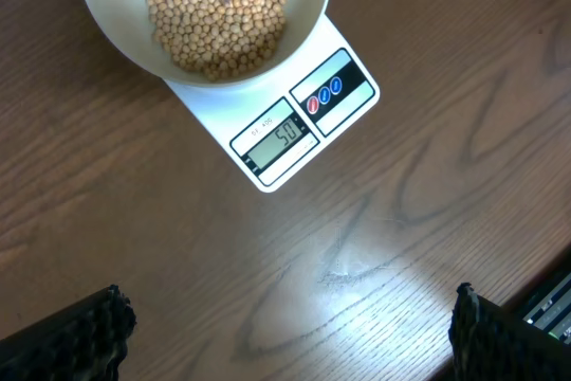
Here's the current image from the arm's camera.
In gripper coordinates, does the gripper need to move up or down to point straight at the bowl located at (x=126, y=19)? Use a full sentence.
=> To aim directly at the bowl located at (x=126, y=19), the end effector must shift, in its own frame, up.
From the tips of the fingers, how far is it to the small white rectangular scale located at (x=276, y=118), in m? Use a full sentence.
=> The gap between the jaw tips and the small white rectangular scale located at (x=276, y=118) is about 0.244m.
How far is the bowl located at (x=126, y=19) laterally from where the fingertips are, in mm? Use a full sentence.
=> With respect to the gripper tips, the lateral displacement of the bowl located at (x=126, y=19) is 124mm to the left.
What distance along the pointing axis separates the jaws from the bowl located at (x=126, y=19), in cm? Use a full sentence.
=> Along the gripper's pointing direction, the bowl located at (x=126, y=19) lies ahead of the fingertips by 21.0cm.
